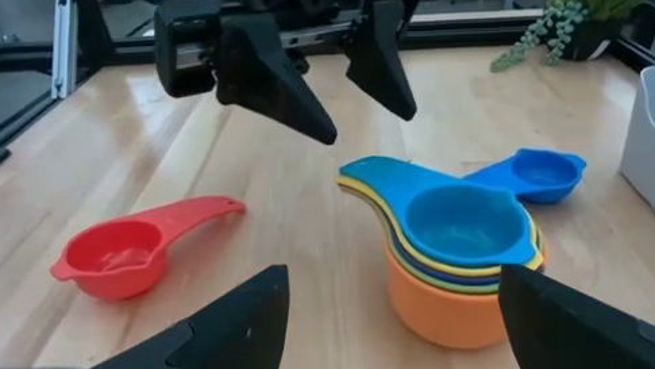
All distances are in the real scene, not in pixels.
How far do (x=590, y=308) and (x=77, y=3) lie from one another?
710 millimetres

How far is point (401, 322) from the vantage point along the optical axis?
9.91 inches

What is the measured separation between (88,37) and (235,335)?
2.260 ft

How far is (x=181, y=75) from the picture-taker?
0.833ft

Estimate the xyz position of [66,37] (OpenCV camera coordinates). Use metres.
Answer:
(-0.340, -0.192, 0.596)

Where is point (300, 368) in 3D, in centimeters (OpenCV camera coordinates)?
(-1.4, 10.0, 23.3)

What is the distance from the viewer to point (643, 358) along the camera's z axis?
57mm

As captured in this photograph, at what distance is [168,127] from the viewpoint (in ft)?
1.59

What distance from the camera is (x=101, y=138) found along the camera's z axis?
0.48 m

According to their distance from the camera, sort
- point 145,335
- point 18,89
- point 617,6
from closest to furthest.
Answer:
1. point 145,335
2. point 617,6
3. point 18,89

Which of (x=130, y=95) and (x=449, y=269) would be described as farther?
(x=130, y=95)

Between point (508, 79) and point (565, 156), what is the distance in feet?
0.71

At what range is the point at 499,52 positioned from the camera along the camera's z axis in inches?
23.72

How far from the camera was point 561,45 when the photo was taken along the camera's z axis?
0.53 metres

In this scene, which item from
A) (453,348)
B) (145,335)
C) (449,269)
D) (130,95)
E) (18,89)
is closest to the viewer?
(449,269)

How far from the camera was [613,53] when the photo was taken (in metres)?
0.56

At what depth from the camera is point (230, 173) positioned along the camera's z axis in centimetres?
39.9

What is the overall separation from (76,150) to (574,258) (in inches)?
18.25

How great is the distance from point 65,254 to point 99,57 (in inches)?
18.73

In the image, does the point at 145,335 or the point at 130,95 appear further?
the point at 130,95

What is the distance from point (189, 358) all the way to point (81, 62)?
0.70 meters

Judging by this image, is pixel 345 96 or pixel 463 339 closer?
pixel 463 339

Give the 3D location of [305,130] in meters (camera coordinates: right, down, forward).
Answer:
(-0.012, -0.030, 0.250)
